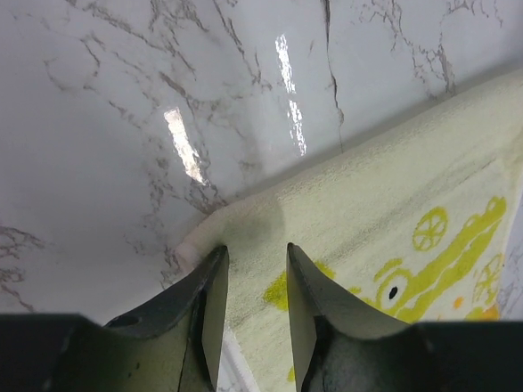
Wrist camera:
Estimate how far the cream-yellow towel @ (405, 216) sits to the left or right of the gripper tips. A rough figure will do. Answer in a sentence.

For the fingers to line up with the cream-yellow towel, the hand should shift 3 inches to the right.

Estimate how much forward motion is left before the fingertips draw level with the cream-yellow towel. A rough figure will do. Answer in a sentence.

In the pointing direction, the distance still to close between the jaws and the cream-yellow towel is 2 inches.

